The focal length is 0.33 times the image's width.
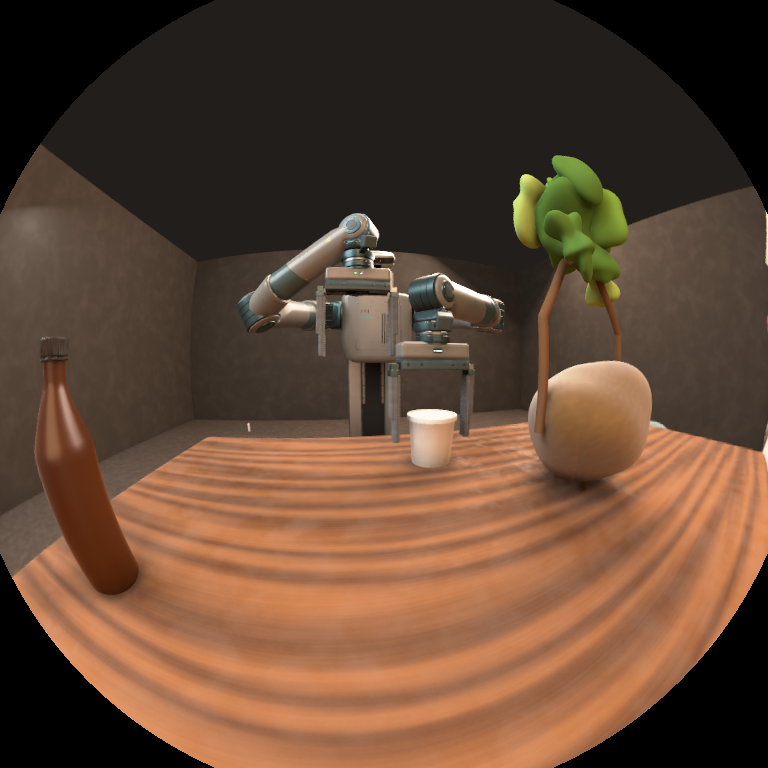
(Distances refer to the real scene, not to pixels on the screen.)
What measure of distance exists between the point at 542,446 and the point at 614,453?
0.358 feet

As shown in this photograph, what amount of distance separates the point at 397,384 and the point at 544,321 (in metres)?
0.256

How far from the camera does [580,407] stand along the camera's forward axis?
0.769 feet

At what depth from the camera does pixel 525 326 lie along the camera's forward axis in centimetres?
329.6

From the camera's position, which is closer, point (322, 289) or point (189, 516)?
point (189, 516)

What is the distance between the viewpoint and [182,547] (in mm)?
169

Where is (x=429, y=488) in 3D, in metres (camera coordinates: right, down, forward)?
(0.069, 0.159, 0.358)

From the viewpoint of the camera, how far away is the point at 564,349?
256.8 centimetres

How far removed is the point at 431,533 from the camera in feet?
0.812

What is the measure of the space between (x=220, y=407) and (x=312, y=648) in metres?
3.354

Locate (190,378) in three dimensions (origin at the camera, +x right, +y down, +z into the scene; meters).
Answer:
(-2.536, -0.072, 2.640)

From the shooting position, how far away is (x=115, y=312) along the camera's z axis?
1.214 meters

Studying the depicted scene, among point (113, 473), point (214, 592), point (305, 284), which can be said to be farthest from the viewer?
point (113, 473)

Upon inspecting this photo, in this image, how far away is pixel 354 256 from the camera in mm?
450

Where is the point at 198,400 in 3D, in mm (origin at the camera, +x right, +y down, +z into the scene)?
(-2431, 216, 2692)

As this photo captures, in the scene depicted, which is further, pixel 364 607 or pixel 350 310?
pixel 350 310

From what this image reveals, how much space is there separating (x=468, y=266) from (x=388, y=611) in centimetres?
373.9

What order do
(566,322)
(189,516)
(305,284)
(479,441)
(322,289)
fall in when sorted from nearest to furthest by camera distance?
(189,516) < (322,289) < (305,284) < (479,441) < (566,322)

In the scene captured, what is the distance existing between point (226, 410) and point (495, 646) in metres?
3.399

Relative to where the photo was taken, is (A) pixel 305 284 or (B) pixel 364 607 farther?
(A) pixel 305 284

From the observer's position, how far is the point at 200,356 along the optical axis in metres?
2.655

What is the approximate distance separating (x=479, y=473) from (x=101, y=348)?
256.9 cm

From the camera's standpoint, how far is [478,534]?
9.29 inches
